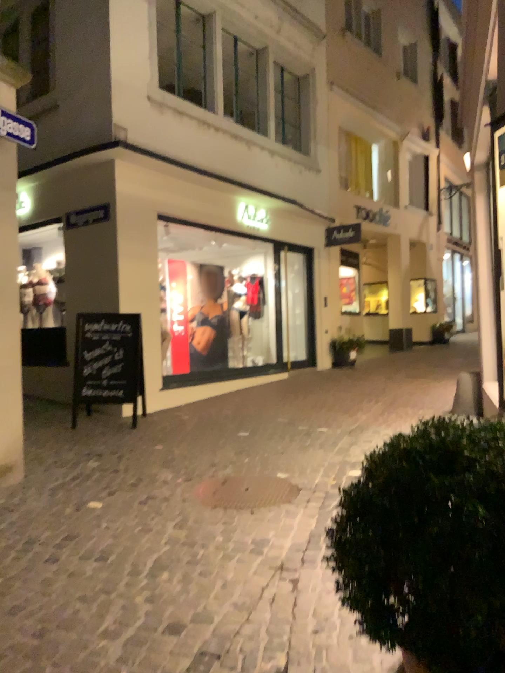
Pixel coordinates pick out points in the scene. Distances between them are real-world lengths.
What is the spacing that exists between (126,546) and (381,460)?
6.96 ft

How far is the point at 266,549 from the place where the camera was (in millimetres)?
2986

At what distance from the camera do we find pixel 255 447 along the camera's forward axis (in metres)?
4.95

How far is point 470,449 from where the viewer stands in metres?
1.20

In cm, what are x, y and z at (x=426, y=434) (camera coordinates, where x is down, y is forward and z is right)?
(24, 132, 41)

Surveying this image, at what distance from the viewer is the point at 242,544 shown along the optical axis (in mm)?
3053

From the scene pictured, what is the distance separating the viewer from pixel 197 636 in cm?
222

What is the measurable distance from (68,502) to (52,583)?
3.66 ft

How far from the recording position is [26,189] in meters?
4.82

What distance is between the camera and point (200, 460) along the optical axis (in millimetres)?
4633

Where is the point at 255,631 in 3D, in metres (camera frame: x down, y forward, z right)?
(1.21, 2.25, 0.01)

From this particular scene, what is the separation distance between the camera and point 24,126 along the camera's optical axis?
406cm

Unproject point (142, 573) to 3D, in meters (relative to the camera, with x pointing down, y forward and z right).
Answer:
(1.18, 2.73, -0.53)

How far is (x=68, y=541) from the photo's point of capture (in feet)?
10.2
